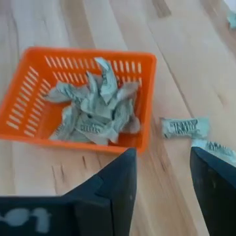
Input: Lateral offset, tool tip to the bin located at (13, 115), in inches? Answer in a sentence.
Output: Laterally, the bin located at (13, 115) lies away from the gripper tips by 6.0 in left.
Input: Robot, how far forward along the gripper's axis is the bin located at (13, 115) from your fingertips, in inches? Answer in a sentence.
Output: Along where the gripper points, the separation between its tips and the bin located at (13, 115) is 4.6 in.
